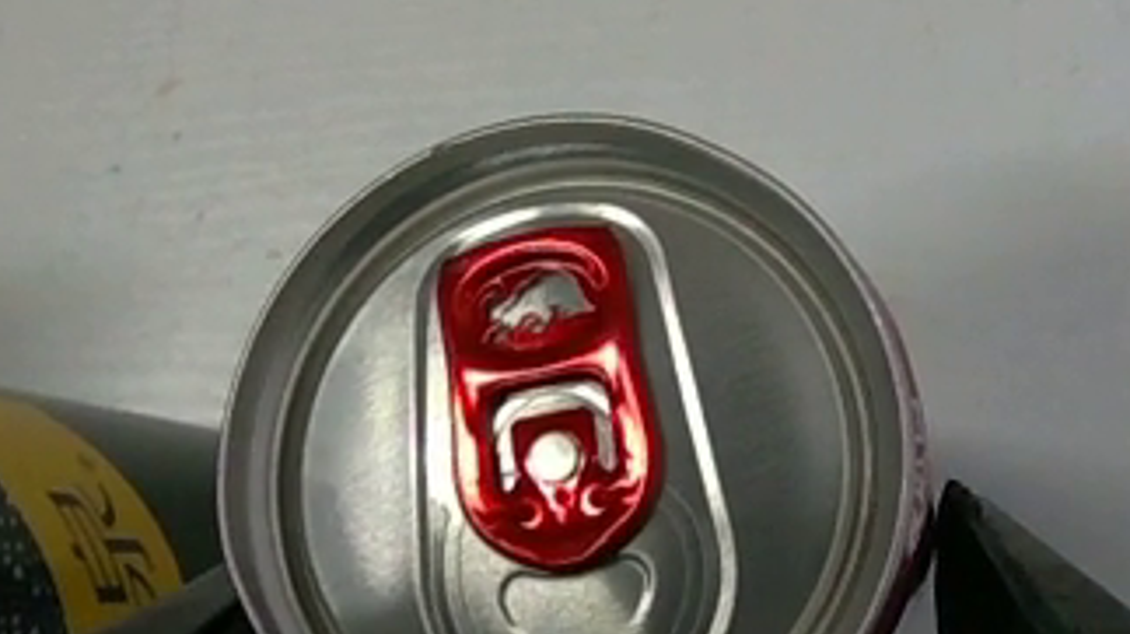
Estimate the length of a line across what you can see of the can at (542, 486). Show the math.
Actual span ≈ 5.0 cm
Edge pixels: (257, 630), (886, 315)
Apparent span = √((886 − 257)² + (630 − 315)²) = 703 px
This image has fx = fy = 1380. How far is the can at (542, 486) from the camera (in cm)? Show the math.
Distance = focal length × actual span / apparent span = 1380 × 5.0 / 703 = 9.8 cm
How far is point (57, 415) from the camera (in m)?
0.167
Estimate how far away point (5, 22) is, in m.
0.272
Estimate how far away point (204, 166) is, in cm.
25.8
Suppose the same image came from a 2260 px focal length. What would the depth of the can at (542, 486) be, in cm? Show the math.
Distance = focal length × actual span / apparent span = 2260 × 5.0 / 703 = 16.1 cm
